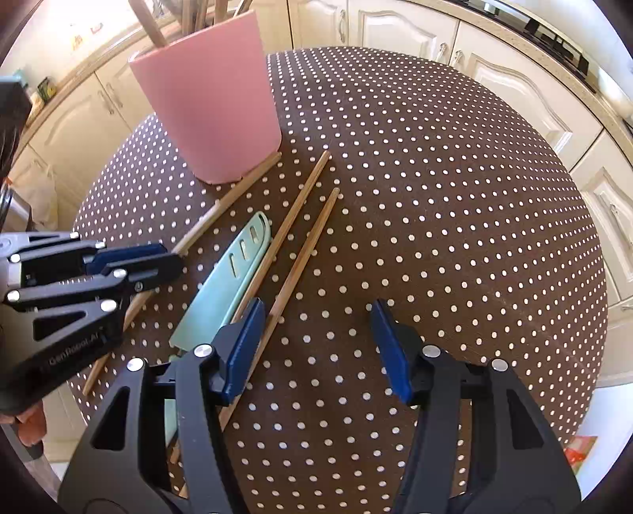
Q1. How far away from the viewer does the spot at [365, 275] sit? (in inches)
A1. 5.3

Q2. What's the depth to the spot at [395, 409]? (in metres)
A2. 0.103

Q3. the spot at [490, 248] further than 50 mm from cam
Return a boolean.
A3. True

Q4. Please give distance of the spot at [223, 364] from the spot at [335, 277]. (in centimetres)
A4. 7.9

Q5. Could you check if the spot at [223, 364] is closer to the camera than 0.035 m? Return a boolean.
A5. False

